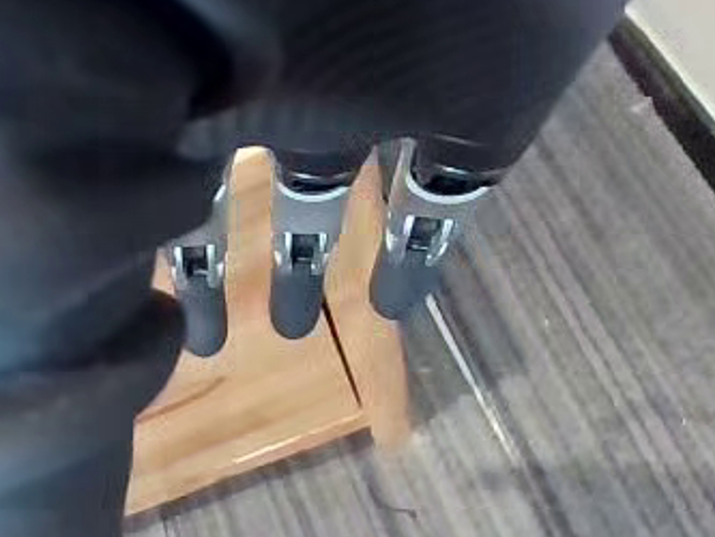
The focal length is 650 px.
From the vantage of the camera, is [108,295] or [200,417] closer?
[108,295]

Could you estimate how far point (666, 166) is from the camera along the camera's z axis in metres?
0.677

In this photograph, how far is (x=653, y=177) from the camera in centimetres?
67.4

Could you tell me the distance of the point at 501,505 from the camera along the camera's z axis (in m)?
0.570

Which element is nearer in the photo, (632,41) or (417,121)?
(417,121)

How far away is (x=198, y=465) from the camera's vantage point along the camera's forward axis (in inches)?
19.33

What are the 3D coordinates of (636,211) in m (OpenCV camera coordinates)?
(0.244, -0.046, 0.663)

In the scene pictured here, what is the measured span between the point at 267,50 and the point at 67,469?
0.046 meters

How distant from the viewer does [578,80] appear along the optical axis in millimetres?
721

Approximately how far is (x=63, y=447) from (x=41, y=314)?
0.044ft

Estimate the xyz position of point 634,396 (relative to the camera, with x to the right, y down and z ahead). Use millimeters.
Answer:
(229, 111, 598)

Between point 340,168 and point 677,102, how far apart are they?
0.600 m

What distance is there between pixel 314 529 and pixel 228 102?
56.4 centimetres

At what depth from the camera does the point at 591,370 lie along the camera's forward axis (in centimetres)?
61.0

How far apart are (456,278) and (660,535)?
271 millimetres

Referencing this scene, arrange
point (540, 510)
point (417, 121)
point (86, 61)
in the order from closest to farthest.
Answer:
point (86, 61), point (417, 121), point (540, 510)

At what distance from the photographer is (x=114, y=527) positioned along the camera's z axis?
0.228ft

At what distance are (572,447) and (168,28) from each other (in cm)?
59.1

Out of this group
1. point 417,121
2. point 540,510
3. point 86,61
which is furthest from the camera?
point 540,510

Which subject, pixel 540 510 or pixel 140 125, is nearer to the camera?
pixel 140 125

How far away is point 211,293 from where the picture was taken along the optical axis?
144 mm

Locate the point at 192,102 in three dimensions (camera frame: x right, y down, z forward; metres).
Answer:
(-0.015, -0.016, 0.062)

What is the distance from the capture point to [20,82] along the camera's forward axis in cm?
4.6
